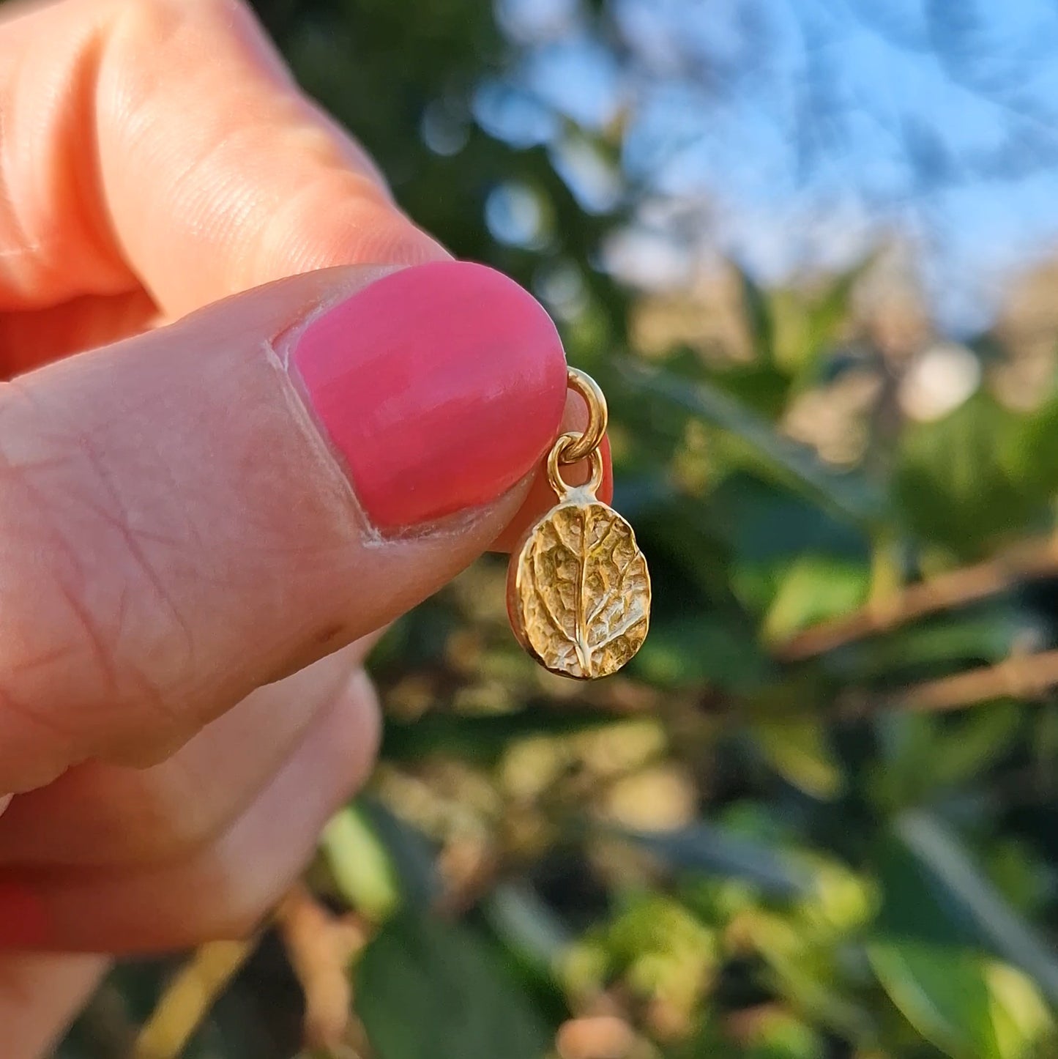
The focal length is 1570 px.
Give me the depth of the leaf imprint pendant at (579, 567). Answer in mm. 77
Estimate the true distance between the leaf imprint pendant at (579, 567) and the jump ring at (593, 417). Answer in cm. 0.8
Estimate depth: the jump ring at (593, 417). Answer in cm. 7.9
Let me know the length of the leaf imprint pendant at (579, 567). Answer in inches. 0.6
